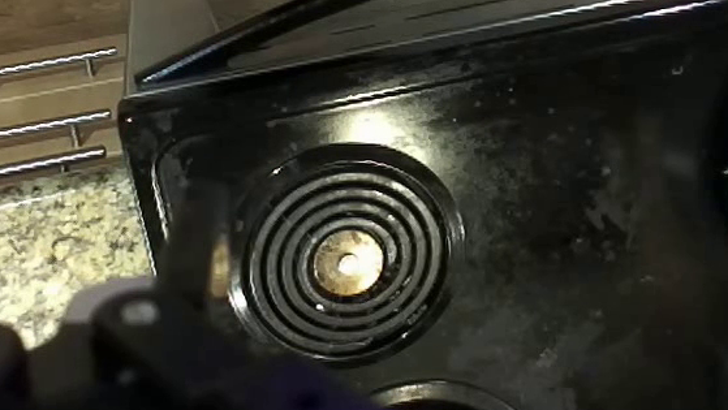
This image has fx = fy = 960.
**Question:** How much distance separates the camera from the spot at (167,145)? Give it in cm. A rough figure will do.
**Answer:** 68

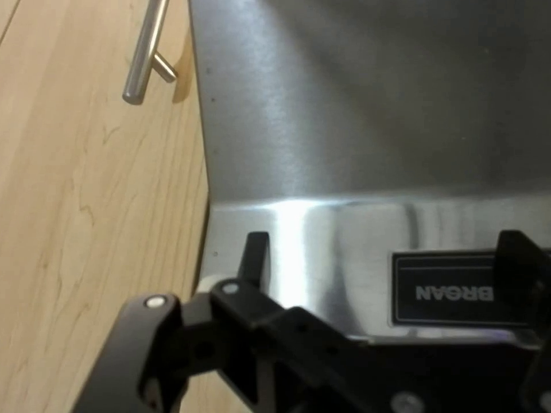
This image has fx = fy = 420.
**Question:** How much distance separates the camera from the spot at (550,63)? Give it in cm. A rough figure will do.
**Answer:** 13

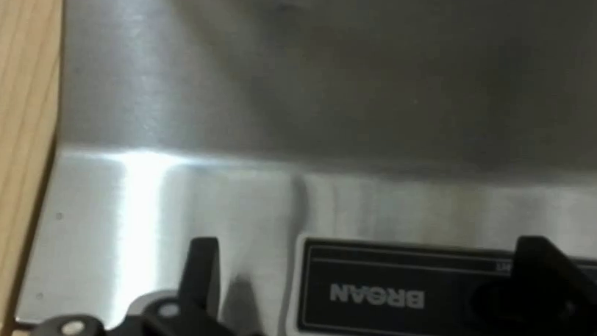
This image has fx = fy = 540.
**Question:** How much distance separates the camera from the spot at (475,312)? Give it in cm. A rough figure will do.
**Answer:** 17

